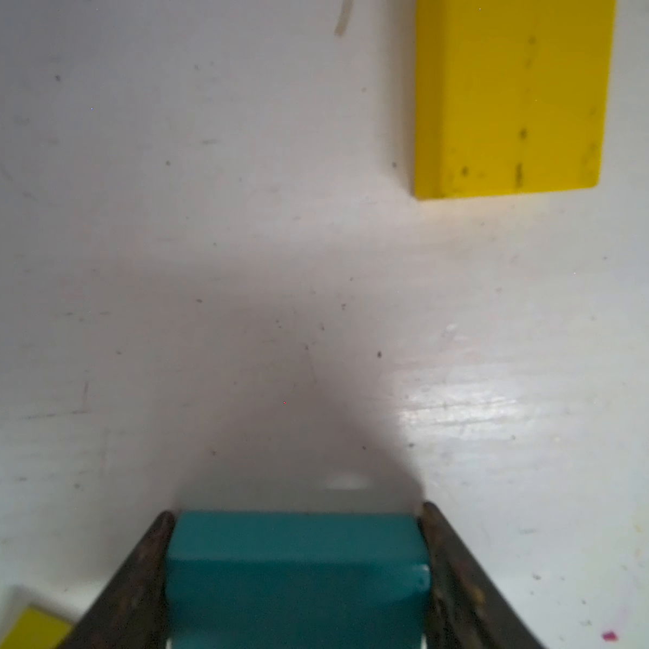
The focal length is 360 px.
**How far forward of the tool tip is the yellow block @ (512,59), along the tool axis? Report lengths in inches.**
0.2 inches

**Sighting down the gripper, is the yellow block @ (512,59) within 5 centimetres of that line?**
no

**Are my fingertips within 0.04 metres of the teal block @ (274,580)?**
yes

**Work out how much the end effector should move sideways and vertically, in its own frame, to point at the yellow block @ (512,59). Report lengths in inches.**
1.4 inches to the right, then 3.8 inches up

